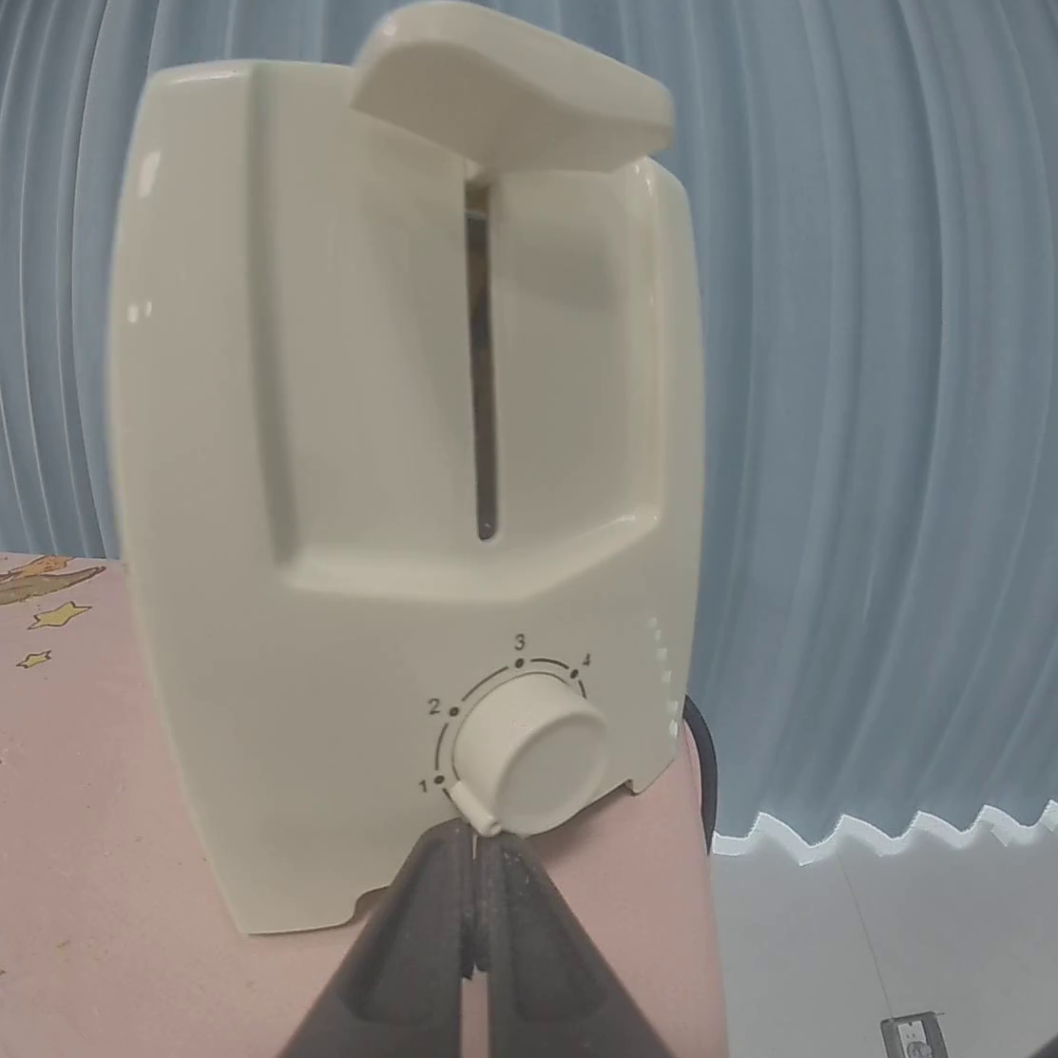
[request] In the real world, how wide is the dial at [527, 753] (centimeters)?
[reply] 3 cm
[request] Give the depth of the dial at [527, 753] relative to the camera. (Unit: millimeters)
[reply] 84 mm
